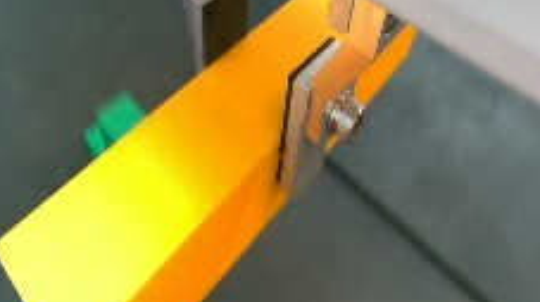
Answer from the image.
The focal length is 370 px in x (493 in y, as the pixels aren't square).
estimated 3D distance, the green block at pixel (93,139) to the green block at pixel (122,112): 76 millimeters.
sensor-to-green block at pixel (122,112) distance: 314 millimeters.
